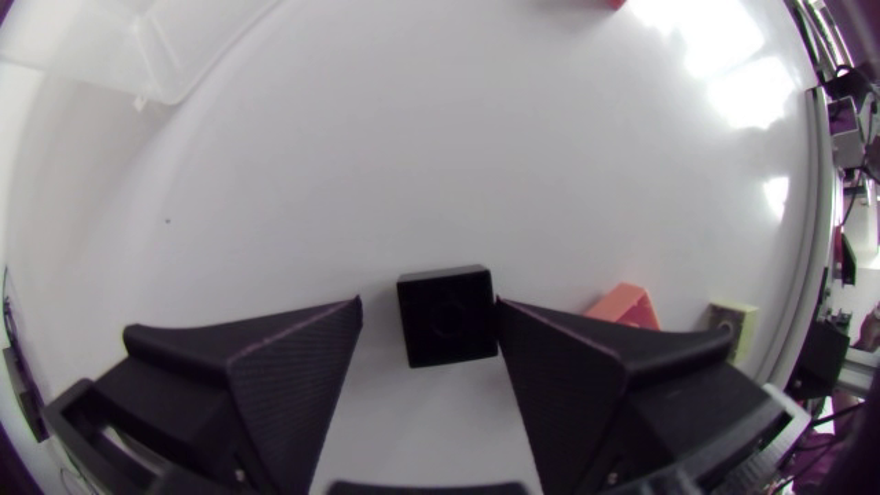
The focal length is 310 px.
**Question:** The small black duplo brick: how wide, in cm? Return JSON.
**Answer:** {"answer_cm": 3.2}

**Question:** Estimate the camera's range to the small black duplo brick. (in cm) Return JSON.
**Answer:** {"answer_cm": 10.1}

